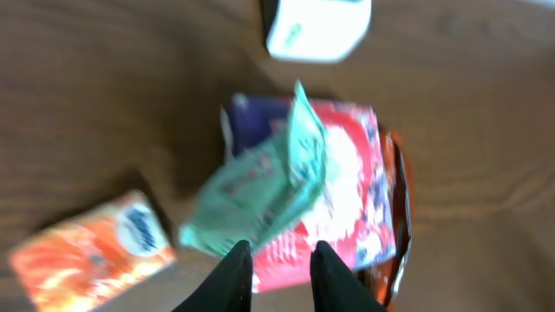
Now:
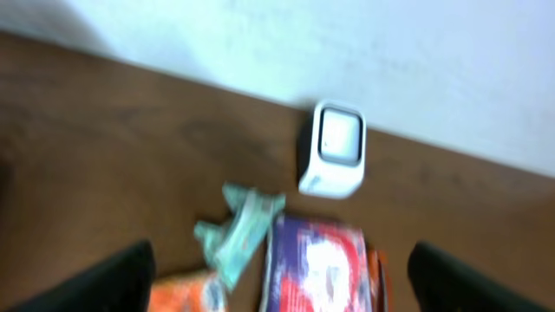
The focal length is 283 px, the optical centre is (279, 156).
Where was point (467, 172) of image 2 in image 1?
[496, 16]
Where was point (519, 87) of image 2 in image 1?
out of view
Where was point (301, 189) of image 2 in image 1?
[273, 50]
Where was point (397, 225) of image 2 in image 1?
[411, 95]
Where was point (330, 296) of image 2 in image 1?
[331, 207]
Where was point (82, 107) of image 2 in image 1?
out of view
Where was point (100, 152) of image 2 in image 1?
out of view
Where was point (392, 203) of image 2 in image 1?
[404, 65]
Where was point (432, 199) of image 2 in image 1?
[453, 56]
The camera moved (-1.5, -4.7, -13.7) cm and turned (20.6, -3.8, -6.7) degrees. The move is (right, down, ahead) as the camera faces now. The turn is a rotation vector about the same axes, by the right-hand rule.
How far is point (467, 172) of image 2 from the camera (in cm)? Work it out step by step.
Match in image 1: (496, 16)
Lens distortion: small
Corrected for the turn = (496, 16) rotated by (-20.6, 3.8, 6.7) degrees = (515, 149)
Shift in x = 515 - 467 = 48 px
Pixels from centre = 515 - 279 = 236 px
Depth = (focal length * move right - pixels from centre * move ahead) / shift = (283 * (-1.5) - 236 * (-13.7)) / 48 = (-424.5 - (-3233.2)) / 48 = 2808.7 / 48 = 58.5 cm
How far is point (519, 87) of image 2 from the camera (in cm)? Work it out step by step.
Match in image 1: out of view, so can't triangulate
Depth ≈ 45.1 cm
